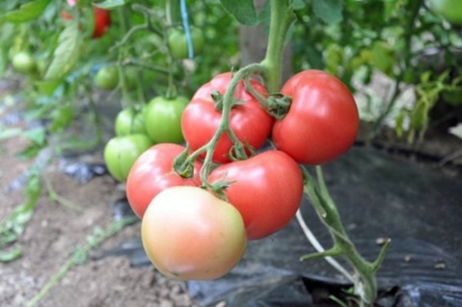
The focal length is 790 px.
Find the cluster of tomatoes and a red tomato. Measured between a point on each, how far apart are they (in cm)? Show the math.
Cluster of tomatoes: at (234, 184), depth ≈ 62.0 cm
Red tomato: at (192, 234), depth ≈ 57.6 cm
Difference in the image plane ≈ 4.6 cm
Depth difference = 62.0 - 57.6 = 4.4 cm
Total distance = sqrt(difference in the image plane^2 + depth difference^2) = sqrt(4.6^2 + 4.4^2) = 6.4 cm
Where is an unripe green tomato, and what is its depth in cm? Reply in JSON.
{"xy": [124, 153], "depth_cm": 90.0}
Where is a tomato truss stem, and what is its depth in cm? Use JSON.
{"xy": [225, 122], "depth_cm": 61.8}
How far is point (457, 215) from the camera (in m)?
1.128
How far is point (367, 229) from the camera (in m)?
1.140
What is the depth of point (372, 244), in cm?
108.9
